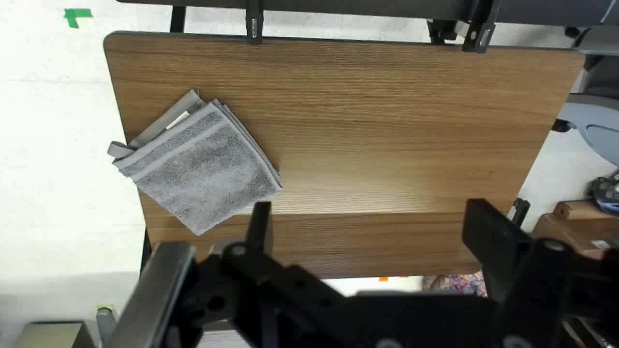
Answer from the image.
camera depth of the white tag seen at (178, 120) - 47.9 cm
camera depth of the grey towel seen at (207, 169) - 50.8 cm
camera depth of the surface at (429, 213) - 61.6 cm
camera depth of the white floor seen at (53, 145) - 119.0 cm
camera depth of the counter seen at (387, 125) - 51.1 cm
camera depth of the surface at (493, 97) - 50.0 cm
